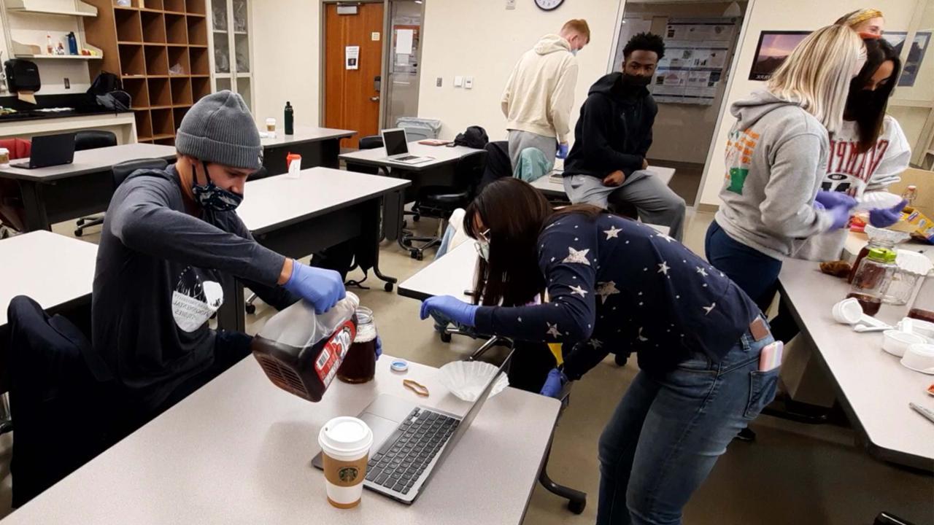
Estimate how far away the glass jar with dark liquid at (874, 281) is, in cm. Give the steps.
Edge pixels: (891, 249), (865, 313)
Actual size ≈ 22.7 cm
Size in pixels = √((891 - 865)² + (313 - 249)²) = 69 px
Focal length ≈ 520 px
Depth = focal length · actual size / size in pixels = 520 · 22.7 / 69 = 171.1 cm
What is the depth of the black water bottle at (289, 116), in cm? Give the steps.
Edge pixels: (289, 101), (289, 135)
Actual size ≈ 29.8 cm
Size in pixels = 135 - 101 = 34 px
Depth = focal length · actual size / size in pixels = 520 · 29.8 / 34 = 455.8 cm
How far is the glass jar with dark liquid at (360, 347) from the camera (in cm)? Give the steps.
Edge pixels: (370, 309), (348, 383)
Actual size ≈ 17.2 cm
Size in pixels = √((370 - 348)² + (383 - 309)²) = 77 px
Depth = focal length · actual size / size in pixels = 520 · 17.2 / 77 = 116.2 cm
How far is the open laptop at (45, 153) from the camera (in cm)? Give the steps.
Edge pixels: (22, 166), (76, 134)
Actual size ≈ 34.2 cm
Size in pixels = √((76 - 22)² + (166 - 134)²) = 63 px
Depth = focal length · actual size / size in pixels = 520 · 34.2 / 63 = 282.3 cm
